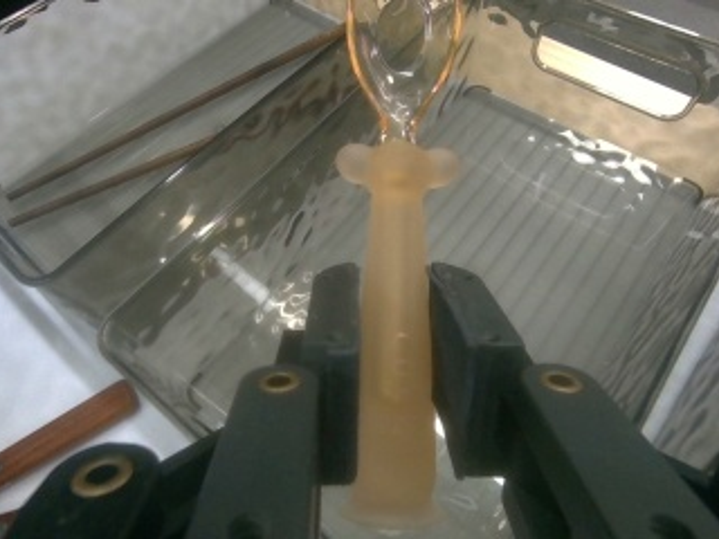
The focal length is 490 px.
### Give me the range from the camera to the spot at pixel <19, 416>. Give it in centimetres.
That's 22.5 cm.

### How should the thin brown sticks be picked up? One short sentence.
Grip them gently near the middle, across their length.

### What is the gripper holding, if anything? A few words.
a translucent utensil's pale amber handle

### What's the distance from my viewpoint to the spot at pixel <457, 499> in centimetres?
19.9 cm or so.

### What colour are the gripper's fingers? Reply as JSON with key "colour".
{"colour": "black"}

